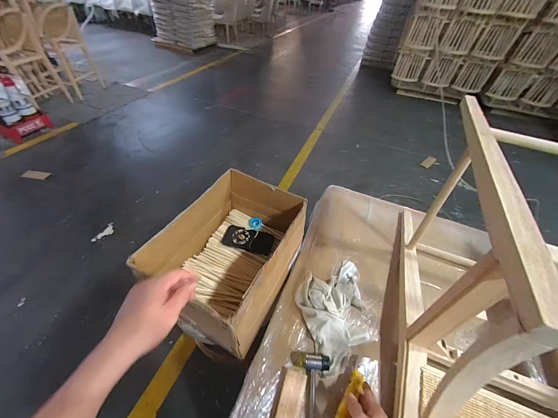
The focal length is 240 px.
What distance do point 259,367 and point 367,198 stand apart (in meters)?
0.78

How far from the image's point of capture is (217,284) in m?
0.71

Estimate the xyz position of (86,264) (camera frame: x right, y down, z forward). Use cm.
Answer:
(-133.4, 38.2, 164.1)

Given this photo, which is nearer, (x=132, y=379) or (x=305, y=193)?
(x=132, y=379)

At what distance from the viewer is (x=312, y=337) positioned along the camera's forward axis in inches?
25.58

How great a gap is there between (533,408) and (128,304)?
0.85 m

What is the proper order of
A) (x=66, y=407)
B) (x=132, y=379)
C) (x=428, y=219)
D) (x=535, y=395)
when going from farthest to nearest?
(x=132, y=379)
(x=428, y=219)
(x=535, y=395)
(x=66, y=407)

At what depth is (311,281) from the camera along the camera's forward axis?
2.432ft

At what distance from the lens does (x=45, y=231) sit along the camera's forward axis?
1.72 meters

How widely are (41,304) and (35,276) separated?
0.20 m

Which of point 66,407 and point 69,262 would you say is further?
point 69,262

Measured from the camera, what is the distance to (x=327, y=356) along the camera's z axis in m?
0.62

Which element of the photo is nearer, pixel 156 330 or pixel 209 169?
pixel 156 330

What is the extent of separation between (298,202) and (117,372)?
0.53 meters

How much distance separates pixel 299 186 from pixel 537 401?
6.184ft

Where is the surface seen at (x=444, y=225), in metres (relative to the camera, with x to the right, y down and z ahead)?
(0.662, 0.065, 0.945)

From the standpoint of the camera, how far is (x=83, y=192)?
2090mm

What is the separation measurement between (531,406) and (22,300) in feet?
7.43

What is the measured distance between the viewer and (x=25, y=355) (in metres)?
1.25

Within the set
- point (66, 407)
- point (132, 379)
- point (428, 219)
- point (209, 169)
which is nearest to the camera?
point (66, 407)

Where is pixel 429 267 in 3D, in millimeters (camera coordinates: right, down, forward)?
(562, 217, 881)

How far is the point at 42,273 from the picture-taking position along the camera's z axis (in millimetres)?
1500

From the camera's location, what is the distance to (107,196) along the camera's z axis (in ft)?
6.70
